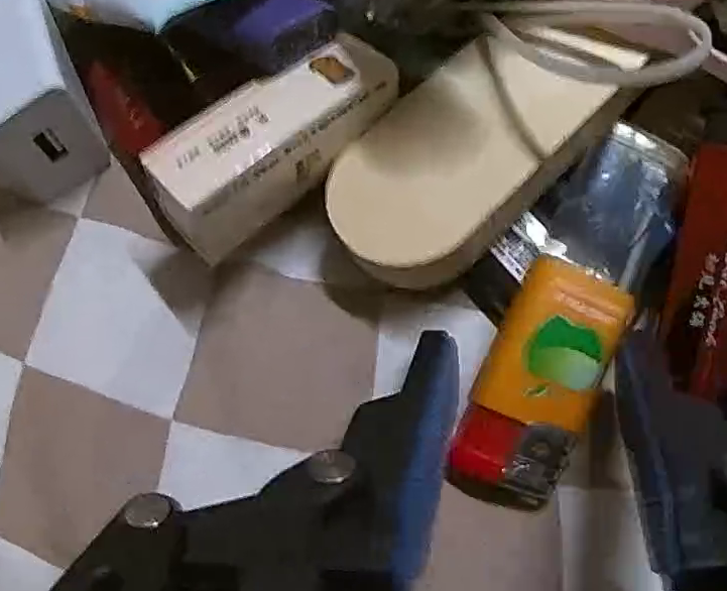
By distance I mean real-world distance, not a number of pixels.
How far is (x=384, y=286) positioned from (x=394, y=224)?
0.019 meters

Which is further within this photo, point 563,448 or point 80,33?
point 80,33

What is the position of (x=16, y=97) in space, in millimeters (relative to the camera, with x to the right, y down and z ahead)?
(-79, -38, 116)

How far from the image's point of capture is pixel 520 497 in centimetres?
11.7

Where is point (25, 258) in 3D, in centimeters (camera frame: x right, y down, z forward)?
(-8.4, -0.5, 13.6)

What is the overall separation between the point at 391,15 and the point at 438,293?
0.202ft

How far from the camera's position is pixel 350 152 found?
12.9cm

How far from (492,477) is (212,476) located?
0.178ft

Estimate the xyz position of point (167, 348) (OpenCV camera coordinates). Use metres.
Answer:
(-0.042, 0.012, 0.129)

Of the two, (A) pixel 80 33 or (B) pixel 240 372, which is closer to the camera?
(B) pixel 240 372

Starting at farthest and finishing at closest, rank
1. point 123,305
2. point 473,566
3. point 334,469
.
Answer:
point 123,305 > point 473,566 > point 334,469

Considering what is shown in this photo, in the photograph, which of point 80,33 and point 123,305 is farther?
point 80,33

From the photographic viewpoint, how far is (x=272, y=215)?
127mm

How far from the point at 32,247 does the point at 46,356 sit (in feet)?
0.092

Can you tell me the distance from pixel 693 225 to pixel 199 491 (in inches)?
4.54

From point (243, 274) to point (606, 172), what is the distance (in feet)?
0.277

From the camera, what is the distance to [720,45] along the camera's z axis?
115mm

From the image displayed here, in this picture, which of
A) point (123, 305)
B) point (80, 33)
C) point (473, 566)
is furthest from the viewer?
point (80, 33)

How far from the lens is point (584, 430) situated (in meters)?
0.124

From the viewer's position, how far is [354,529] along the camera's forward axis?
0.077 meters

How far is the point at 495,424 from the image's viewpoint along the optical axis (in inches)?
4.60

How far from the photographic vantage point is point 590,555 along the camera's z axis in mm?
112

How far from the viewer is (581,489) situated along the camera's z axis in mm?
118
